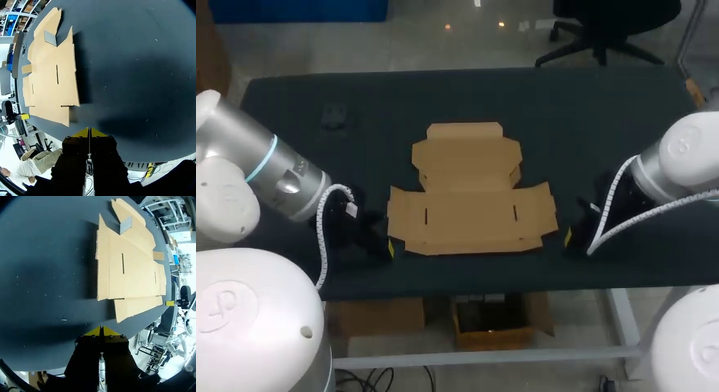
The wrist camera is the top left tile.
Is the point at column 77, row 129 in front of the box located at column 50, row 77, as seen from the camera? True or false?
true
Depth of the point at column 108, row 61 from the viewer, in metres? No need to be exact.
It's roughly 0.11 m from the lens.
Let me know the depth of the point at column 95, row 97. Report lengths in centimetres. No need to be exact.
Around 13 cm.
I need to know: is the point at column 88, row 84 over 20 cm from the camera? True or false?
false
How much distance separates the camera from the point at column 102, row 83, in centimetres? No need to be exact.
It's 12 cm away.
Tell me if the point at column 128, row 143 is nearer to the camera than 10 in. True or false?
true
